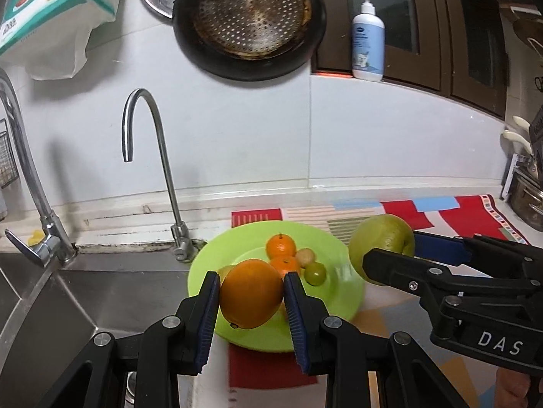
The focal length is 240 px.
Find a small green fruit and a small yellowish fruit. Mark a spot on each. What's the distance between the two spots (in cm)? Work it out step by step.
Small green fruit: pixel (315, 274), depth ≈ 26.9 cm
Small yellowish fruit: pixel (306, 255), depth ≈ 29.5 cm
Difference in the image plane ≈ 2.0 cm
Depth difference = 29.5 - 26.9 = 2.6 cm
Total distance = sqrt(difference in the image plane^2 + depth difference^2) = sqrt(2.0^2 + 2.6^2) = 3.3 cm
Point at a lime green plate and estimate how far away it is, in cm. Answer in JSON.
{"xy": [346, 291], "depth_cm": 25.3}
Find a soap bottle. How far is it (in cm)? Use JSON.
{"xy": [368, 45], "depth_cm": 28.8}
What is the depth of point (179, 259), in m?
0.35
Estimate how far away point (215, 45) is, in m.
0.26
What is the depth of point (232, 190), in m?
0.42
